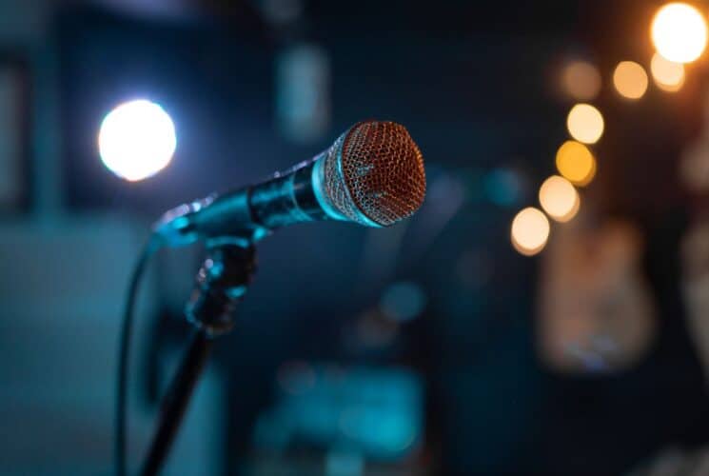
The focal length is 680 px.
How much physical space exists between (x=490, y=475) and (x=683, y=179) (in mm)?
2156

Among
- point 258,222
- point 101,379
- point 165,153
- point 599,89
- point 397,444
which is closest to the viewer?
point 258,222

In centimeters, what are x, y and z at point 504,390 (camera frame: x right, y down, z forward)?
(95, 97, 429)

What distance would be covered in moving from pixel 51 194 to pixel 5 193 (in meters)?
0.18

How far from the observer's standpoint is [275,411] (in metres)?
4.09

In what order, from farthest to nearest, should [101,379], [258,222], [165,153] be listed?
1. [101,379]
2. [165,153]
3. [258,222]

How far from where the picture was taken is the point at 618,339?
12.2 ft

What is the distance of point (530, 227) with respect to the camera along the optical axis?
3.84 metres

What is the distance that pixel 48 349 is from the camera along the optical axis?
8.50 feet

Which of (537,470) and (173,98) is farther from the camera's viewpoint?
(537,470)

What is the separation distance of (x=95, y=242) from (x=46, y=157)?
566 millimetres

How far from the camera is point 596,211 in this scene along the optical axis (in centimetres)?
378

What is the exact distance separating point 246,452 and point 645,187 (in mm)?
2746

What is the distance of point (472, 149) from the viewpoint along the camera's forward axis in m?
4.18

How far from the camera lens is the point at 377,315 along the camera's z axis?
4160mm

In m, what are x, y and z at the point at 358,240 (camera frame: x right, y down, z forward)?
(0.02, 0.02, 4.27)

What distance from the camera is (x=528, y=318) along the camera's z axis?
4.24 metres

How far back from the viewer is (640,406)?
3.87 metres

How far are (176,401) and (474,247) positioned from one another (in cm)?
353

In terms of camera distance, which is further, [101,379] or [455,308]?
[455,308]

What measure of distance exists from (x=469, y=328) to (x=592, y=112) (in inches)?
65.6

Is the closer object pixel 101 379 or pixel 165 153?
pixel 165 153

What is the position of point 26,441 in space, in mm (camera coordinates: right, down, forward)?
(-1052, 651, 2168)
